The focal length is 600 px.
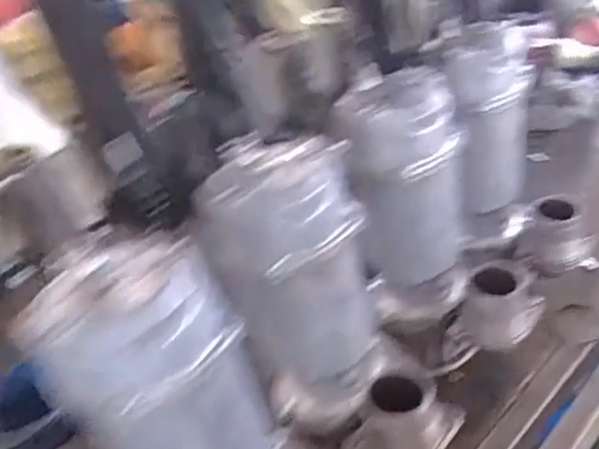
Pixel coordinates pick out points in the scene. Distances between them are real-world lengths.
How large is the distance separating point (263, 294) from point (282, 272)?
30 millimetres

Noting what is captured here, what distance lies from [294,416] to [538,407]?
326mm

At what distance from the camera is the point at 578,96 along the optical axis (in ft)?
4.520

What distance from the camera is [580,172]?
121.1 cm

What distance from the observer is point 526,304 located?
2.369ft

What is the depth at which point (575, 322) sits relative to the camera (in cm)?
81.9

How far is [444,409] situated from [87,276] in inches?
15.32

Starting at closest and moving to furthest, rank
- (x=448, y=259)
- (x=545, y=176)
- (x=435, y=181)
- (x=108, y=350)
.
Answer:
(x=108, y=350) → (x=435, y=181) → (x=448, y=259) → (x=545, y=176)

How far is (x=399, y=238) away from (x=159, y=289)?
0.327 meters

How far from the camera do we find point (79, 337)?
0.447 m

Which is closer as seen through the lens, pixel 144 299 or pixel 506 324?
pixel 144 299

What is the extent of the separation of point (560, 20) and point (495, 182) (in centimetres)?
93.2

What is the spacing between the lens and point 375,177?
64.7 centimetres

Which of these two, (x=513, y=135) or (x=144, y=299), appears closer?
(x=144, y=299)

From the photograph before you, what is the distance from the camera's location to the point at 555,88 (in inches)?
54.49

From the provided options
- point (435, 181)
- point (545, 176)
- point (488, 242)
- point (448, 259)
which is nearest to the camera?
point (435, 181)

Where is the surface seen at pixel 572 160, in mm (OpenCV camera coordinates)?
(592, -143, 1241)

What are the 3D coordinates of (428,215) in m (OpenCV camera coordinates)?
(0.155, -0.011, 0.707)

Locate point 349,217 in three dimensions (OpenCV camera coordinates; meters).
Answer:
(0.051, -0.006, 0.589)

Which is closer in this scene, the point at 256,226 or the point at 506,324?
the point at 256,226

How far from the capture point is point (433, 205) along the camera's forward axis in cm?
70.5

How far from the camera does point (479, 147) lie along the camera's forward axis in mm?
801

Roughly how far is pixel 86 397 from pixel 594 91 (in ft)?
4.437
